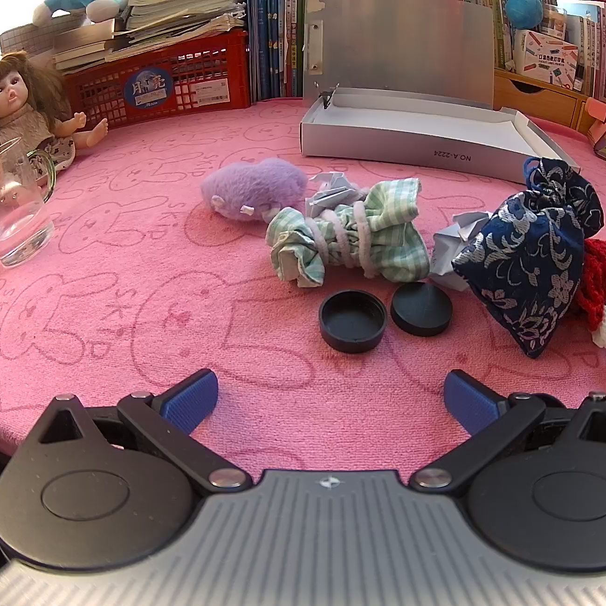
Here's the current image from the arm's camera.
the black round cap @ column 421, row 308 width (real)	3.2 centimetres
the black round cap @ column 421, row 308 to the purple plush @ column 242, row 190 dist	13.5 centimetres
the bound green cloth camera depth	18.2 centimetres
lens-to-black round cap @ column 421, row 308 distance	17.4 centimetres
